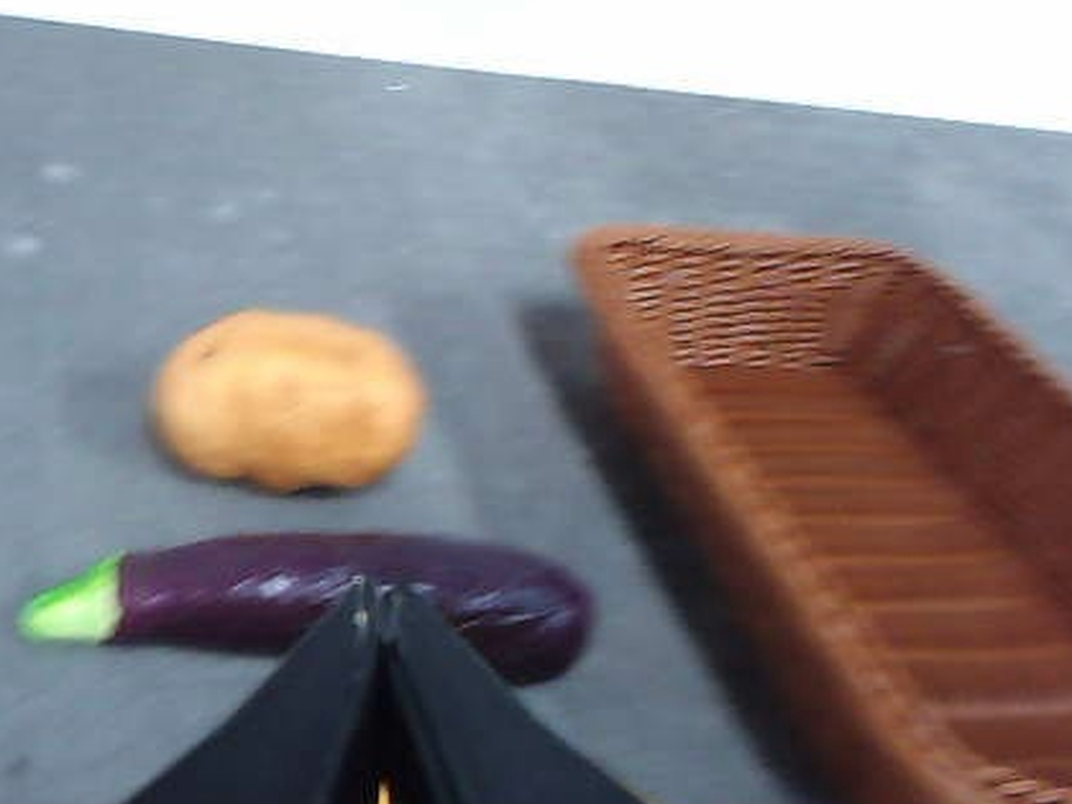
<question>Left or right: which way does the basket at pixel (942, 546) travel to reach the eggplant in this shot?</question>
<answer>left</answer>
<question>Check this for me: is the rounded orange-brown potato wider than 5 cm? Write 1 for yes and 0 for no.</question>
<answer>1</answer>
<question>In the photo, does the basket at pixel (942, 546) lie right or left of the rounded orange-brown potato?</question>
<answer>right</answer>
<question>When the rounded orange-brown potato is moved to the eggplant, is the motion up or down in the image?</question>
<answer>down</answer>
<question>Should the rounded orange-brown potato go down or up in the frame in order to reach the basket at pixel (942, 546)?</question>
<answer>down</answer>
